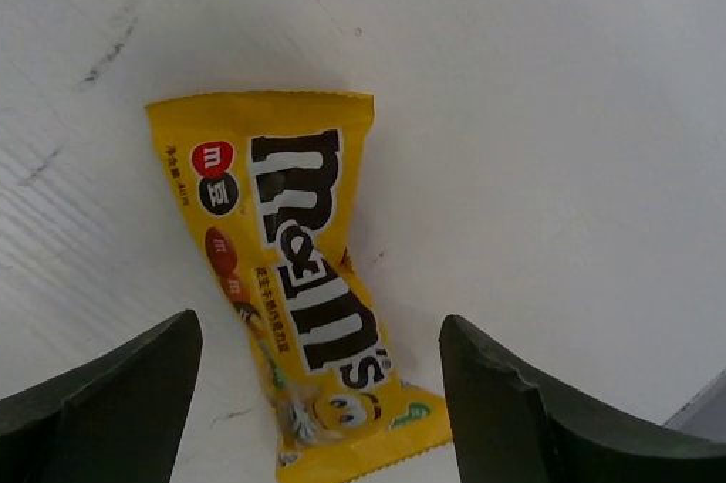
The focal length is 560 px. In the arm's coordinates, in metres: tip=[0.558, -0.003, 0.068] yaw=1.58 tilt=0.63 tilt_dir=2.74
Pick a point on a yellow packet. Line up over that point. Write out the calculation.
Yellow packet: pixel (300, 290)
Where the gripper would land: (312, 312)
Error right in the picture ≈ -0.003 m
Error up in the picture ≈ 0.006 m
Picture right, in the arm's axes = (cos(yaw), sin(yaw)) = (cos(1.58), sin(1.58)) = (-0.009, 1.000)
Picture up, in the arm's axes = (-sin(yaw), cos(yaw)) = (-1.000, -0.009)
Move = error right × picture right + error up × picture up = -0.003 × (-0.009, 1.000) + 0.006 × (-1.000, -0.009) = (-0.006, -0.003) m
Goal = tip + move = (0.558, -0.003) + (-0.006, -0.003) = (0.552, -0.006) m
Distance to move = √((-0.006)² + (-0.003)²) = 0.007 m
Lined up before moving (within 0.02 m)? 0.007 < 0.02, so yes
